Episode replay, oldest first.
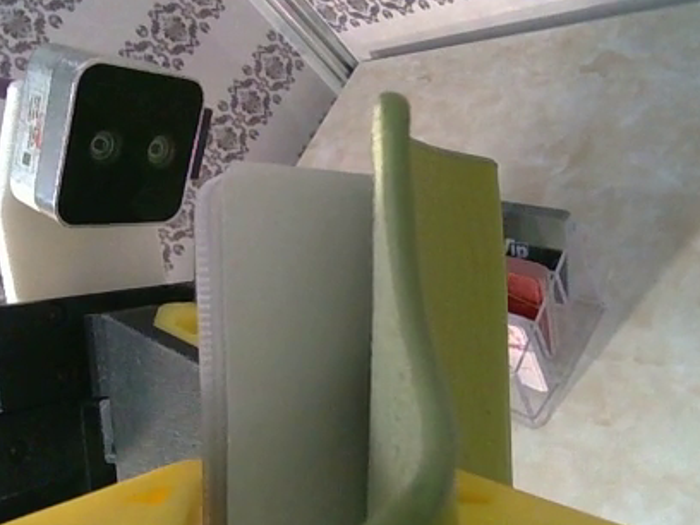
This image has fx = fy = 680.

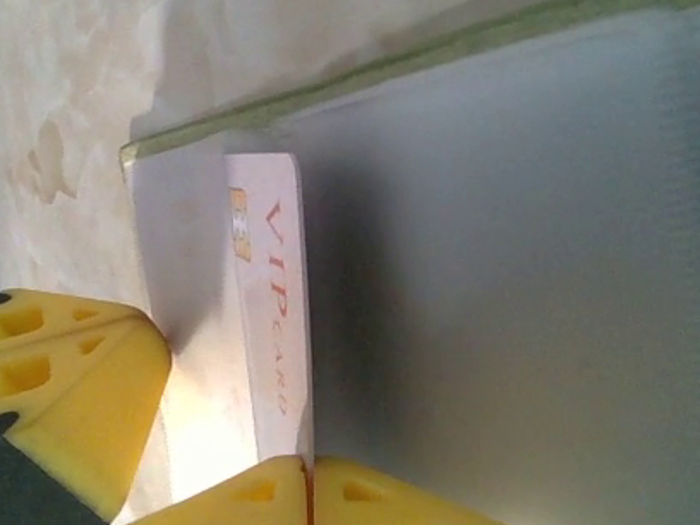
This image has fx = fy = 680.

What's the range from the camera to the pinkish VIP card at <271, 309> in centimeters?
9.8 centimeters.

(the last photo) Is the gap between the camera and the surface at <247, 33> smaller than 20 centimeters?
Yes.

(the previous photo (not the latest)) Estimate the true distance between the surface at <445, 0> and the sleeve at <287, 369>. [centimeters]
72.1 centimeters.

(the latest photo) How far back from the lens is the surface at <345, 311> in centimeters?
11.4 centimeters.

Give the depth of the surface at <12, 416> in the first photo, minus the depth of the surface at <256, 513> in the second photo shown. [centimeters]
7.5 centimeters.

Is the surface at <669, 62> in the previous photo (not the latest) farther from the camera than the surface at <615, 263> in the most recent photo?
Yes.

